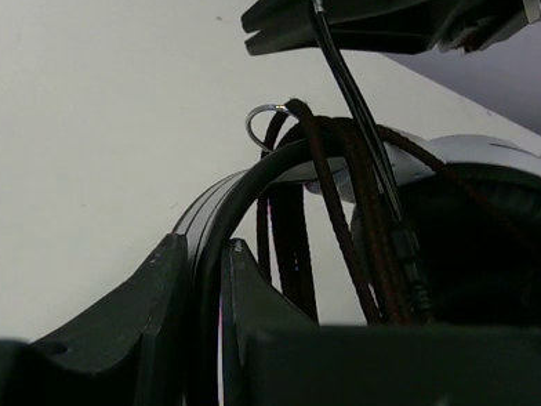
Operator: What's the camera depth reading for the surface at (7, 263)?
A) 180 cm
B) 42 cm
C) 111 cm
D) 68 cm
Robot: B) 42 cm
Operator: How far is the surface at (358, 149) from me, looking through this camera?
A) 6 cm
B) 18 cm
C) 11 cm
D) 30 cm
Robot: B) 18 cm
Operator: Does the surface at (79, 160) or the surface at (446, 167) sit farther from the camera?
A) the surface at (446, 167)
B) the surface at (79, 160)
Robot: B) the surface at (79, 160)
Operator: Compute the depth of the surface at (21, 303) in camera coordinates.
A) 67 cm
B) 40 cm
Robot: B) 40 cm
